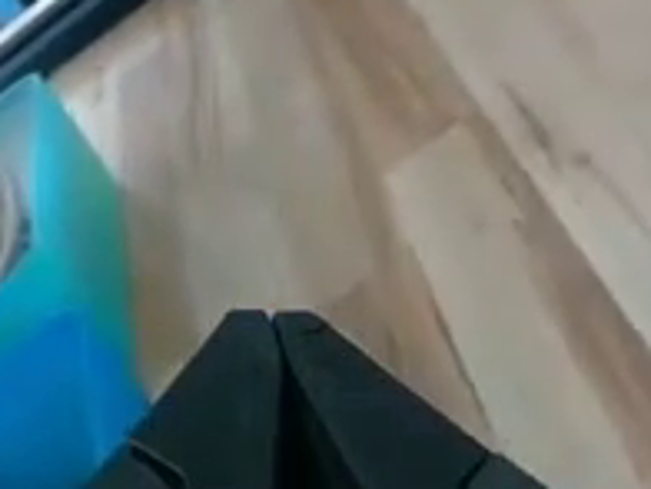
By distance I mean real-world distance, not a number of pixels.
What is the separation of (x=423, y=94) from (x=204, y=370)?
35.4 cm

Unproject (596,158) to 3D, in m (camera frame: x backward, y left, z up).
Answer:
(-0.347, -0.083, 0.027)

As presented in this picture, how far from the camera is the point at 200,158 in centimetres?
50.8

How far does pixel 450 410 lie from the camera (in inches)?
12.23

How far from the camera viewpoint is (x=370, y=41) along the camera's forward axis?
0.487 m

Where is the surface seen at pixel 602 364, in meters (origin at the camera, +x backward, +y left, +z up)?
(-0.291, -0.070, -0.031)

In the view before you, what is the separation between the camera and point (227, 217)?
45.5cm

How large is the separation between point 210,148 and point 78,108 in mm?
182

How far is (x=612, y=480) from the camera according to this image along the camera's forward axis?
267 mm

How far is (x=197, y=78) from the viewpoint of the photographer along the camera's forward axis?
1.899 ft

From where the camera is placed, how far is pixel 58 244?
0.400 metres

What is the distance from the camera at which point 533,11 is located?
42.5cm

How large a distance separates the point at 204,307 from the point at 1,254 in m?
0.092

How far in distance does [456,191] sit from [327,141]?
9.1cm

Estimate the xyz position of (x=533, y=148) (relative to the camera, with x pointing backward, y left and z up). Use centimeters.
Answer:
(-36.8, -6.7, 3.3)

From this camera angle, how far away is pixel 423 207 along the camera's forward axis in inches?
15.06
